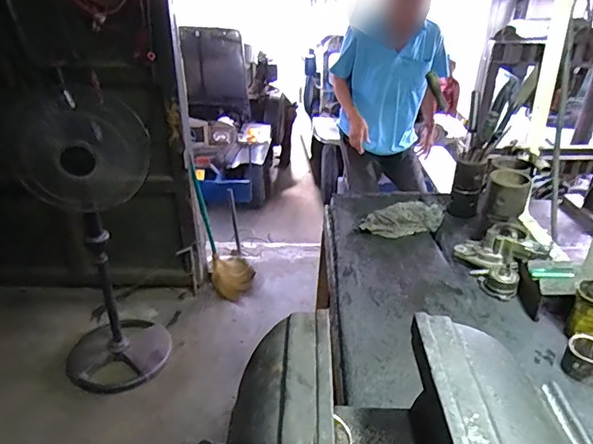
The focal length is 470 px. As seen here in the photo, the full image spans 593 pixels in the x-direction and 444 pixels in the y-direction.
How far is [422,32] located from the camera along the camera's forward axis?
2069 millimetres

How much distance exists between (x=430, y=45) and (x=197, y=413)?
1843mm

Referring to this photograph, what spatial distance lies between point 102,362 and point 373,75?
1695mm

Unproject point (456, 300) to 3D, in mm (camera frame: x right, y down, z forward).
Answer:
(351, 173, 1039)

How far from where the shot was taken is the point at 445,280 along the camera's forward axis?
111.6cm

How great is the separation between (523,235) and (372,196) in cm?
48.1

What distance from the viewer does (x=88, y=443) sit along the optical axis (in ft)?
5.410

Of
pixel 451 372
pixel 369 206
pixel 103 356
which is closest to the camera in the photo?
pixel 451 372

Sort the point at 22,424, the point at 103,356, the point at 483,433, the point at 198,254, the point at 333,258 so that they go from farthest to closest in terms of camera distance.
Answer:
the point at 198,254
the point at 103,356
the point at 22,424
the point at 333,258
the point at 483,433

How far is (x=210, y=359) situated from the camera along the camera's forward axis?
80.04 inches

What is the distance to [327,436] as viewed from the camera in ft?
1.418

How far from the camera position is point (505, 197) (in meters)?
1.062

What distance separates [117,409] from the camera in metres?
1.796

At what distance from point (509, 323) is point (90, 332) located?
5.719ft

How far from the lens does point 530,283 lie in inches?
39.15

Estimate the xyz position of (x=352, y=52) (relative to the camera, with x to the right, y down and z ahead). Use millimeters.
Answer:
(244, -748, 2067)

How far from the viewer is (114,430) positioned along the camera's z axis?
1.704 m

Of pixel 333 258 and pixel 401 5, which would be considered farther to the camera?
pixel 401 5

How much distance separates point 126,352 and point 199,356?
1.002 feet

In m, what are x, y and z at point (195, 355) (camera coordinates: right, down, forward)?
(-0.445, 0.586, 2.045)

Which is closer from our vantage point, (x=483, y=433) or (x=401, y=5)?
(x=483, y=433)

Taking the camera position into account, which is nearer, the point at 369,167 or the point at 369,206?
the point at 369,206

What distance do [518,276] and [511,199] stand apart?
172mm
